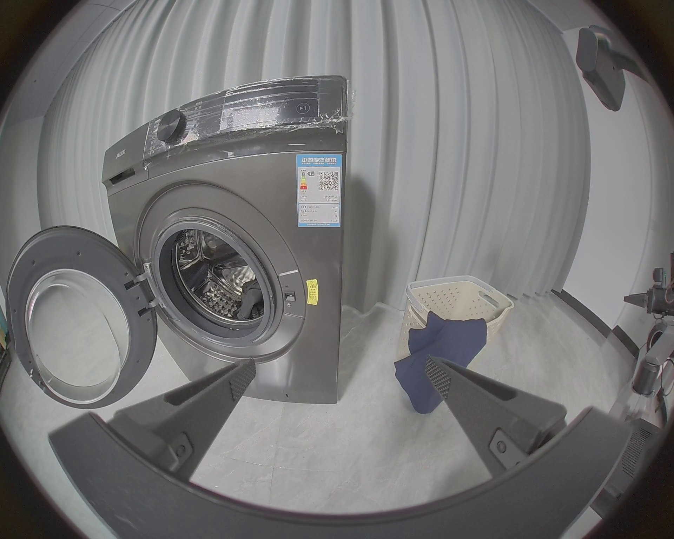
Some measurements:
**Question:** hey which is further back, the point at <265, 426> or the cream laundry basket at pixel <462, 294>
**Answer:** The cream laundry basket at pixel <462, 294>

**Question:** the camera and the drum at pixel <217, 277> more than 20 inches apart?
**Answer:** Yep

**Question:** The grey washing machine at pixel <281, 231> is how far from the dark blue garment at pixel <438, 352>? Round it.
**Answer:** Approximately 48 centimetres

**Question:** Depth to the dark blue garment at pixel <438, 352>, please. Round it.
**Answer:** Approximately 42 centimetres

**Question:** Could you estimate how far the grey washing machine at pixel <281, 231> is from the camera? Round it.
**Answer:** Approximately 28 centimetres

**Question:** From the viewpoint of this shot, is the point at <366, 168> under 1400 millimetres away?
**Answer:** Yep

